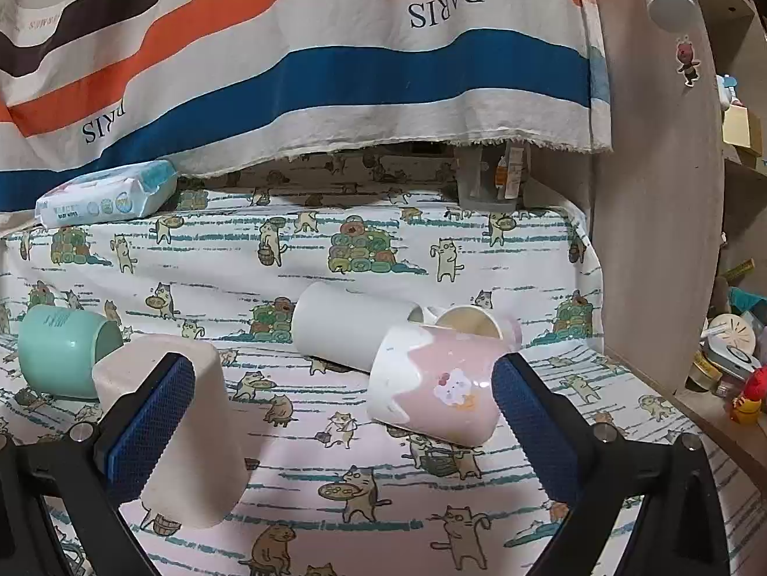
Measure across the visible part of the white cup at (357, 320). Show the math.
Actual size ≈ 7.2 cm
Edge pixels: (347, 366), (363, 294)
Size in pixels = √((363 − 347)² + (366 − 294)²) = 74 px
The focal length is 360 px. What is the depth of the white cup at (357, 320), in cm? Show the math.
Depth = focal length × actual size / size in pixels = 360 × 7.2 / 74 = 35.0 cm
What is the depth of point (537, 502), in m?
0.164
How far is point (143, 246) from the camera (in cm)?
38.5
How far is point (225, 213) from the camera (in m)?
0.416
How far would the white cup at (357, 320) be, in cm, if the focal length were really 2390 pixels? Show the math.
Depth = focal length × actual size / size in pixels = 2390 × 7.2 / 74 = 232.5 cm
